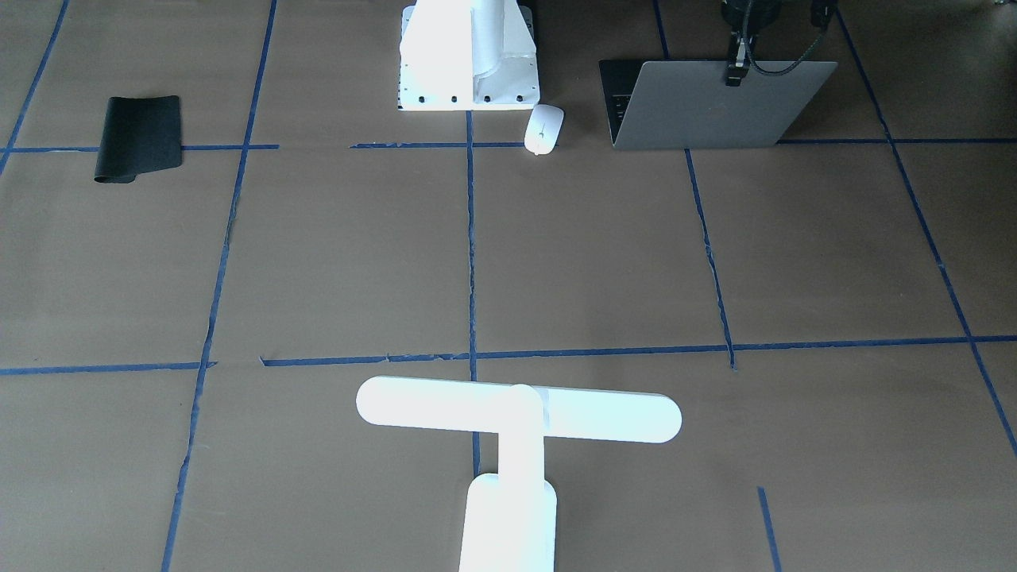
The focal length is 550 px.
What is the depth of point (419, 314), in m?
0.859
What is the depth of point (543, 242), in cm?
92.0
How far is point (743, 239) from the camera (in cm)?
94.3
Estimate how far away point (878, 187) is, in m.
1.007
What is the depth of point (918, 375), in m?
0.853
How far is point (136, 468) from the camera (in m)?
0.753
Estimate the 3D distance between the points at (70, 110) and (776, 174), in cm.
128.4
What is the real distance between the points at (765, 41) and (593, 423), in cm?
102.8
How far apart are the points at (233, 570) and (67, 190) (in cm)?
69.0
